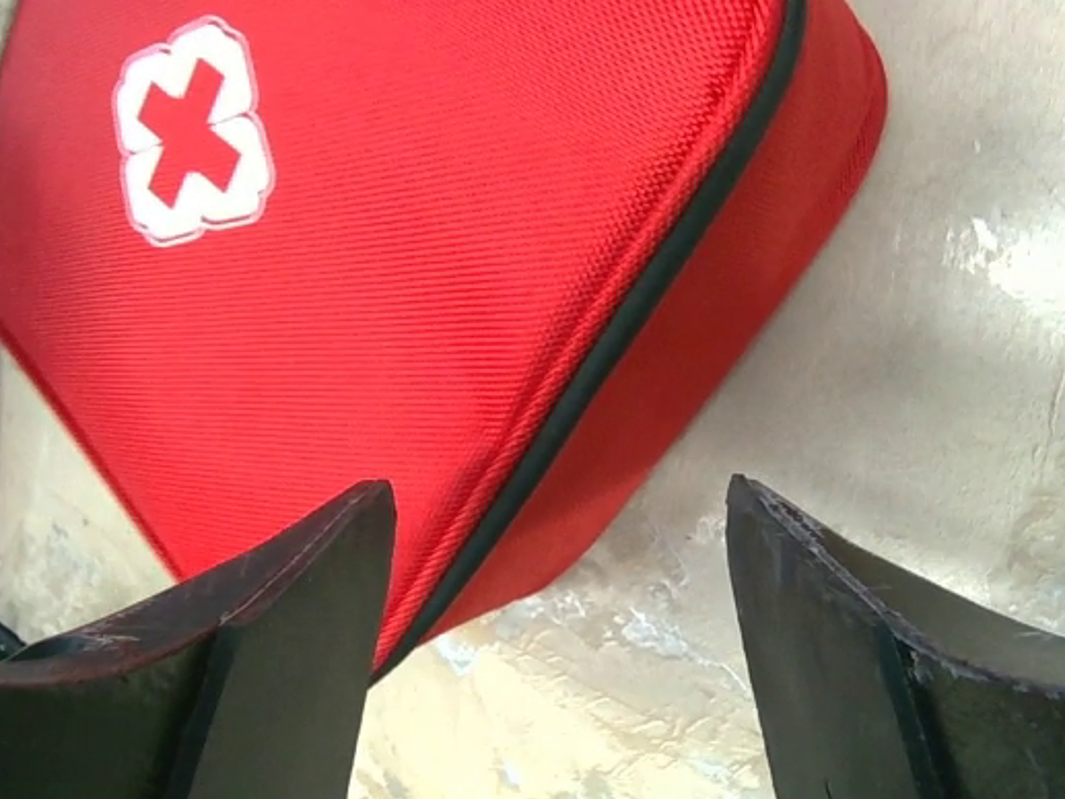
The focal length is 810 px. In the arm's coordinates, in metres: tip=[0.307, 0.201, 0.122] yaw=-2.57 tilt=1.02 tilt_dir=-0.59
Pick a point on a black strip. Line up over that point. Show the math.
Black strip: at (707, 200)
Going straight down, the gripper lands at: (754, 466)
Gap right in the image ~ 0.025 m (measured parallel to the ground, though from here the point appears left of the landing spot)
Gap up in the image ~ 0.054 m
Image right, in the arm's axes = (cos(yaw), sin(yaw)) = (cos(-2.57), sin(-2.57)) = (-0.841, -0.541)
Image up, in the arm's axes = (-sin(yaw), cos(yaw)) = (0.541, -0.841)
Move = gap right * image right + gap up * image up = 0.025 * (-0.841, -0.541) + 0.054 * (0.541, -0.841) = (0.008, -0.059) m
New position = tip + move = (0.307, 0.201) + (0.008, -0.059) = (0.315, 0.142) m
Distance to move = sqrt(0.008**2 + (-0.059)**2) = 0.060 m
Lined up already (within 0.02 m)? 0.060 >= 0.02, so no
